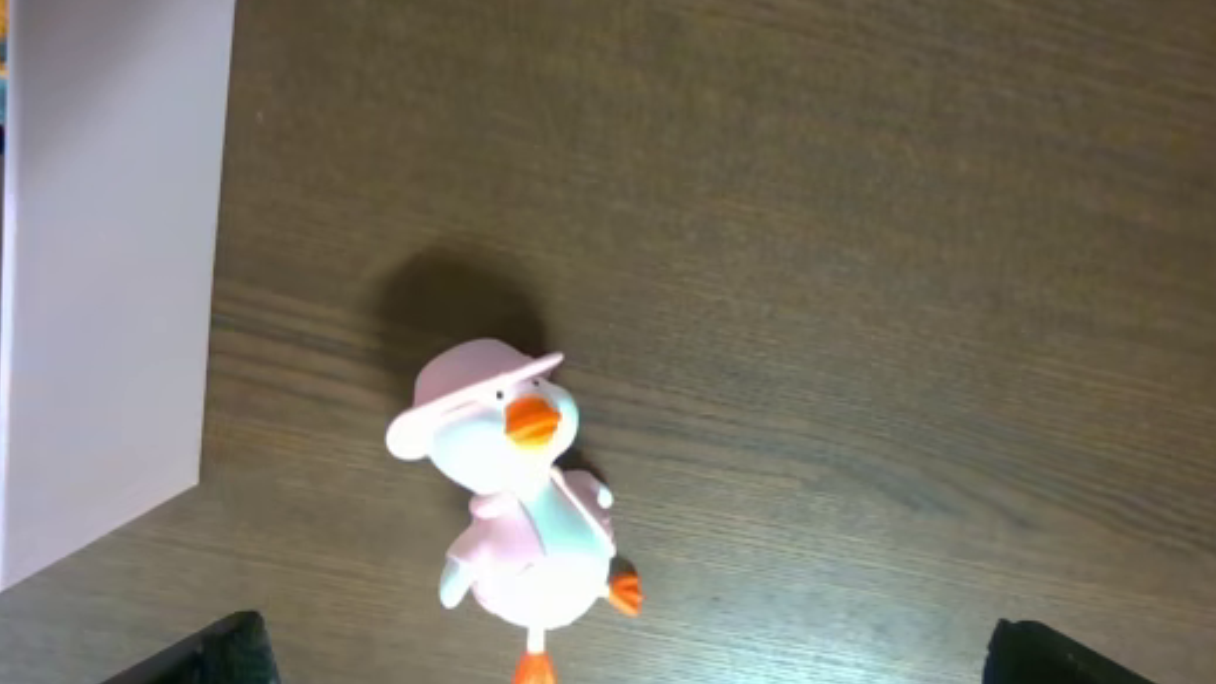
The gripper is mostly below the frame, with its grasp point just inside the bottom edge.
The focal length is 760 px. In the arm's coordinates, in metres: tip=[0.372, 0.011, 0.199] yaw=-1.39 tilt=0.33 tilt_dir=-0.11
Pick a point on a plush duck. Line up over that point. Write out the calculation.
Plush duck: at (488, 422)
Going straight down, the gripper lands at: (590, 407)
Error right in the picture ≈ -0.034 m
Error up in the picture ≈ 0.002 m
Picture right, in the arm's axes = (cos(yaw), sin(yaw)) = (cos(-1.39), sin(-1.39)) = (0.180, -0.984)
Picture up, in the arm's axes = (-sin(yaw), cos(yaw)) = (0.984, 0.180)
Move = error right × picture right + error up × picture up = -0.034 × (0.180, -0.984) + 0.002 × (0.984, 0.180) = (-0.004, 0.034) m
Goal = tip + move = (0.372, 0.011) + (-0.004, 0.034) = (0.368, 0.045) m
Length of the move = √((-0.004)² + 0.034²) = 0.034 m
Lined up already (within 0.02 m)? 0.034 ≥ 0.02, so no
